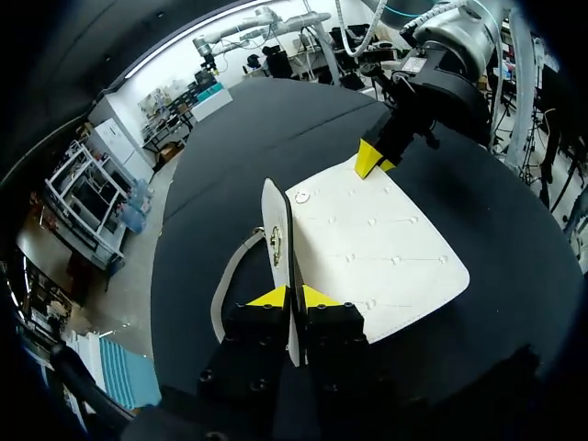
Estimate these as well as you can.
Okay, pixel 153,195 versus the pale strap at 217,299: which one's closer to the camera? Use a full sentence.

For pixel 153,195 versus the pale strap at 217,299, closer to the camera is the pale strap at 217,299.

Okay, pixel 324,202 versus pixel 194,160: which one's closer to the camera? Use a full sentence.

For pixel 324,202 versus pixel 194,160, closer to the camera is pixel 324,202.

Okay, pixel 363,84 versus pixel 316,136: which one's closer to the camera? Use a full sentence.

For pixel 363,84 versus pixel 316,136, closer to the camera is pixel 316,136.

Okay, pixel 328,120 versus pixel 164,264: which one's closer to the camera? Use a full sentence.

For pixel 328,120 versus pixel 164,264, closer to the camera is pixel 164,264.

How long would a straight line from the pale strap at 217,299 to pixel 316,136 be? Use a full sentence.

The Euclidean distance from the pale strap at 217,299 to pixel 316,136 measures 368 millimeters.

